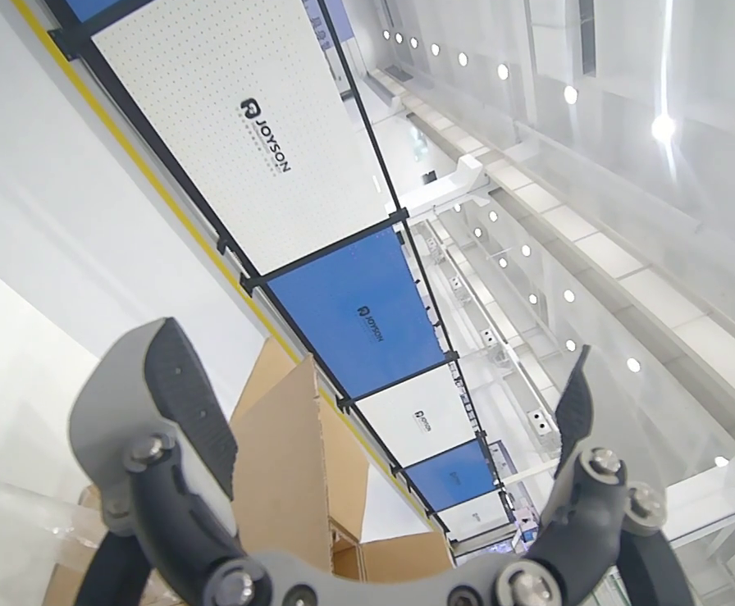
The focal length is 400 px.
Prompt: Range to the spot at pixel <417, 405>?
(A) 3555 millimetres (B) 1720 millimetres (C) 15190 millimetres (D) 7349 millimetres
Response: (A) 3555 millimetres

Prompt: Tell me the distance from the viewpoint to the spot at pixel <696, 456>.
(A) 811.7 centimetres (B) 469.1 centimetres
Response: (B) 469.1 centimetres

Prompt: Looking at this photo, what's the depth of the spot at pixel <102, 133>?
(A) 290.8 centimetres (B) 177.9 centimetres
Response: (B) 177.9 centimetres

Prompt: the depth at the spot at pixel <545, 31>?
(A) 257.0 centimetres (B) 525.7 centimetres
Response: (B) 525.7 centimetres

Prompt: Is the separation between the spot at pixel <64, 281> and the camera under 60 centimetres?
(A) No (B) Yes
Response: (A) No

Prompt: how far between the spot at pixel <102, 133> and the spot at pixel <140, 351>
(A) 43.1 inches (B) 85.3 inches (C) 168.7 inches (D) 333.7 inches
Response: (B) 85.3 inches

